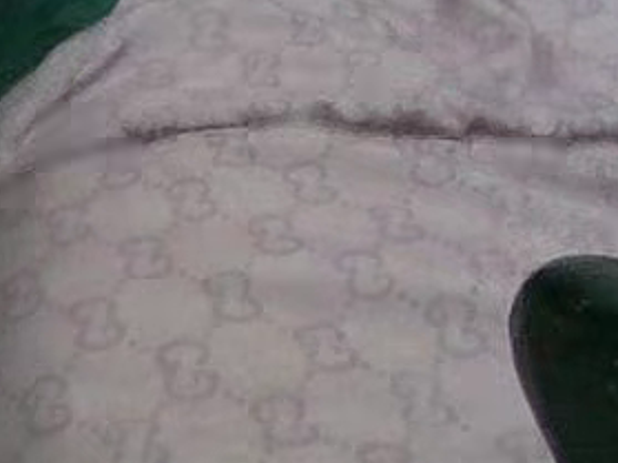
How far is the spot at (173, 7) from where the picture was taken, in cm? Return JSON. Answer: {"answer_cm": 30}
Compare the spot at (27, 12) with the spot at (302, 271): which one is closer to the camera? Return JSON. Answer: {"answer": "spot at (302, 271)"}
What distance is the spot at (160, 289) from the camera at, in cm? Return JSON. Answer: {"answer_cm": 22}
Find out if the spot at (317, 116) is farther than 10 cm from the camera
Return JSON. Answer: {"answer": true}
What's the as-the-crow-flies distance from the spot at (27, 12) to the spot at (585, 83), in cm? Return JSON. Answer: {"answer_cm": 19}
